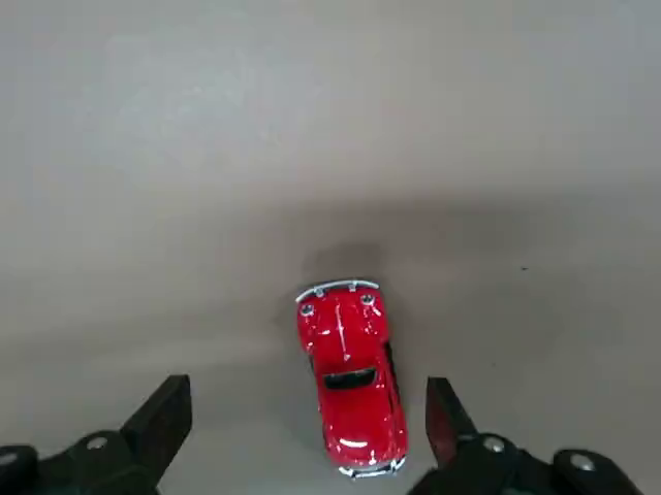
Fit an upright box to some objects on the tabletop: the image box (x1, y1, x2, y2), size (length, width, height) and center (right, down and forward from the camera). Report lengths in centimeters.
- red toy car: [296, 279, 407, 478]; [10.8, 4.3, 3.3]; [1.4, 7.1, 21.1] cm

